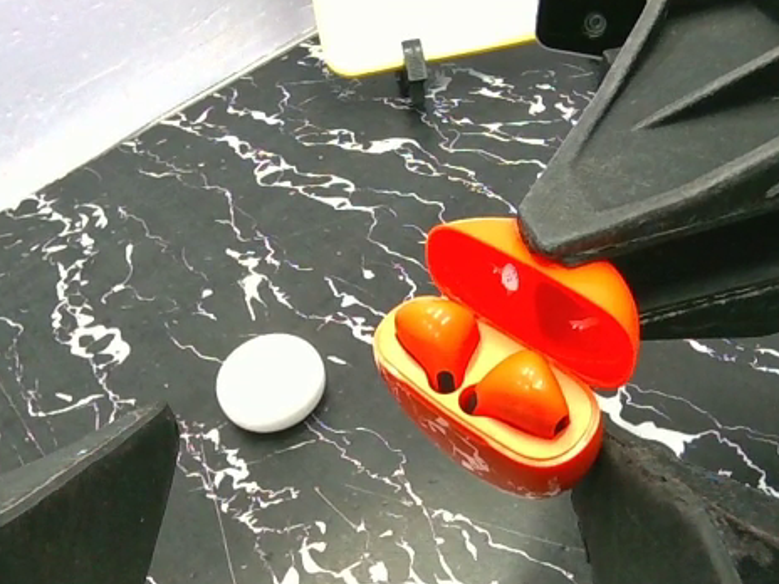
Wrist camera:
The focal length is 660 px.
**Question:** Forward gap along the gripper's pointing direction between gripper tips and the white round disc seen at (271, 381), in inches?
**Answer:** 4 inches

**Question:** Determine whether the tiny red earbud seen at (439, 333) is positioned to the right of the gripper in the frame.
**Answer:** yes

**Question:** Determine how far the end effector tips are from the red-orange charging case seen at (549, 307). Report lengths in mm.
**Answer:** 52 millimeters

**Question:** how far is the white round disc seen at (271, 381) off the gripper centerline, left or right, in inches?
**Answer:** left by 2 inches

